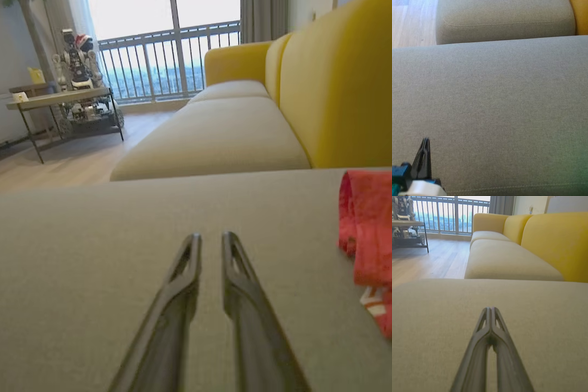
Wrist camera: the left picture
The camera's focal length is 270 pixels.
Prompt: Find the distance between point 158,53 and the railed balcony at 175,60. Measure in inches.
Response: 9.6 inches

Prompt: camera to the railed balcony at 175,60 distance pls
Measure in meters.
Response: 3.914 meters

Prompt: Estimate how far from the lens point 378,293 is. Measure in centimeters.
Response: 21.5 centimeters

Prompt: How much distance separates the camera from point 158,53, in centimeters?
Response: 390.8 centimeters

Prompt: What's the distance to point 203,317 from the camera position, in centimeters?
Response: 22.4 centimeters

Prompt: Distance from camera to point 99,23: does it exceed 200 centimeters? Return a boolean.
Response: true

